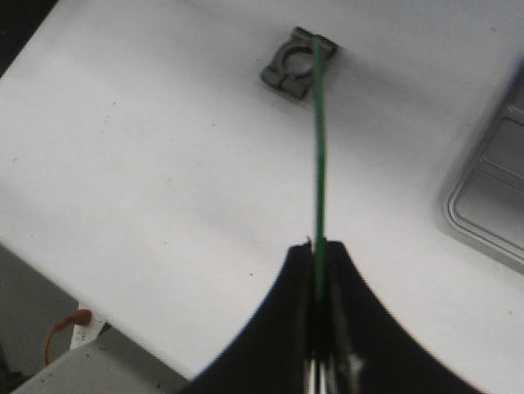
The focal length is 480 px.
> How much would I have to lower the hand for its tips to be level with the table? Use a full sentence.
The tool tip's height over the table is 230mm.
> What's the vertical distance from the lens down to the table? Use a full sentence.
The camera is 350mm above the table.
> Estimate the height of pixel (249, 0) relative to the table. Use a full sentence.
Measured up from the table, pixel (249, 0) is at 0mm.
